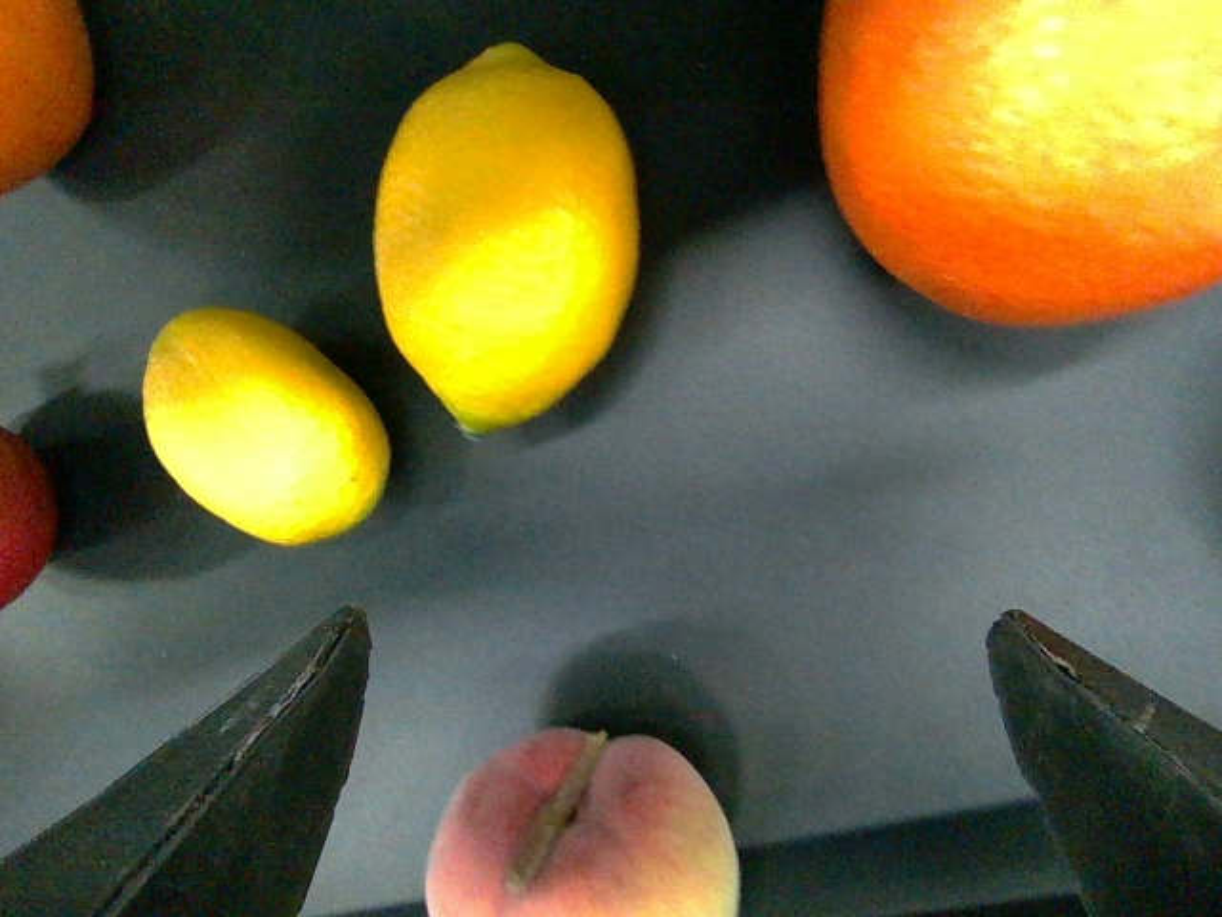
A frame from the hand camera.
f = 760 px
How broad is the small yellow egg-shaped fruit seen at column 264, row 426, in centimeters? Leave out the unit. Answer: 5
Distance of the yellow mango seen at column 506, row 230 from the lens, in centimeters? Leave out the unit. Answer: 16
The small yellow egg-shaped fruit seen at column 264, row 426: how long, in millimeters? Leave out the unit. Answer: 78
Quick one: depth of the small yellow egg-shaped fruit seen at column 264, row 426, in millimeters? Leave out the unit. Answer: 201
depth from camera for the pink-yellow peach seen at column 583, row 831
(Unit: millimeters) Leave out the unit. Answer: 181
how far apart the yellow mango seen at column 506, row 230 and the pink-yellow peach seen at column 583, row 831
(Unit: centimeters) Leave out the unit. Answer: 14
